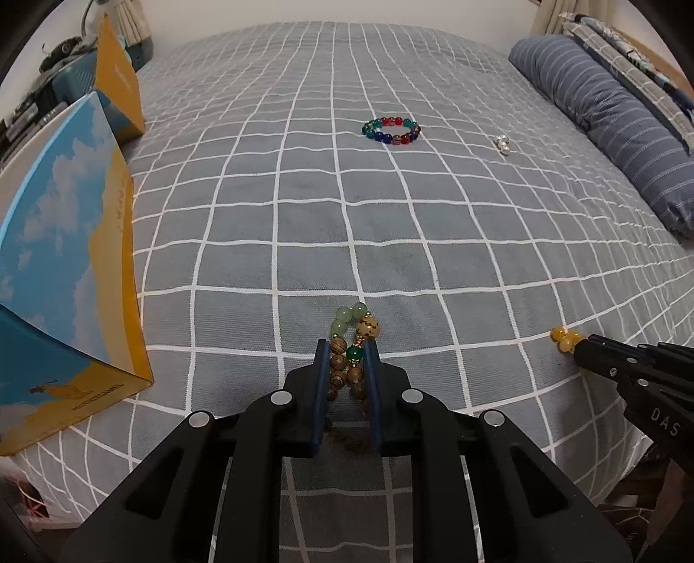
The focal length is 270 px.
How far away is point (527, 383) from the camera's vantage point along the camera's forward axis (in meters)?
0.124

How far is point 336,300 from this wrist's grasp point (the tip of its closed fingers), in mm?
31

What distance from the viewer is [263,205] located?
0.180 meters

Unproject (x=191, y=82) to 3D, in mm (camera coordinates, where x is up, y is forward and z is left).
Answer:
(479, 412, 364)

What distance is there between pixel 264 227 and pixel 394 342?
0.111 metres

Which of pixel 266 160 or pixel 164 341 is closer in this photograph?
pixel 164 341

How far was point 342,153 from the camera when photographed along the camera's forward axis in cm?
21.6

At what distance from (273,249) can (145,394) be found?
4.74 inches

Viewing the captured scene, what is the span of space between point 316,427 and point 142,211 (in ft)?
0.749

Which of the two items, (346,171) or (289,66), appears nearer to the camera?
(346,171)

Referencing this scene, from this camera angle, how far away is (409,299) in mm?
151

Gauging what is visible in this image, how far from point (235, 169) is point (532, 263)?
0.252 meters

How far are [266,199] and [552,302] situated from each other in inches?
8.79

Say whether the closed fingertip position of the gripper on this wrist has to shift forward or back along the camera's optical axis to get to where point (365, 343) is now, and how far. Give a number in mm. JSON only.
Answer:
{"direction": "back", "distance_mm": 20}

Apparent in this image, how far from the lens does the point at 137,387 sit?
107mm

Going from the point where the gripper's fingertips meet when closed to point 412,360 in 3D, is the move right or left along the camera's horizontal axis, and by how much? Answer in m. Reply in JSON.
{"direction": "right", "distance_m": 0.036}

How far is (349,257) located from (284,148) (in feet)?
0.445

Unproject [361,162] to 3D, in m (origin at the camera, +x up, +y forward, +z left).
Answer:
(0.103, 0.209, -0.014)

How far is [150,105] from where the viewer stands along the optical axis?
0.358 meters

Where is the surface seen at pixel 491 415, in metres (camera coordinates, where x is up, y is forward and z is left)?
(-0.038, 0.062, -0.042)

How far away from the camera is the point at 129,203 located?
7.00 inches

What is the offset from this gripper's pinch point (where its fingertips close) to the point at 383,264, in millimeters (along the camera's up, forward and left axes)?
(47, 31, -24)

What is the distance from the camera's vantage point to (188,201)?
7.09 inches

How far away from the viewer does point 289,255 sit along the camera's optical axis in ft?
0.526

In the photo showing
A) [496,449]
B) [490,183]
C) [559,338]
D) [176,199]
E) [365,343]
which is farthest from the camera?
[490,183]

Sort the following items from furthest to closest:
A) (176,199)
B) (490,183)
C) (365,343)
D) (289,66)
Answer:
(289,66) > (490,183) > (176,199) > (365,343)

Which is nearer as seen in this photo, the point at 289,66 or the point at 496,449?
the point at 496,449
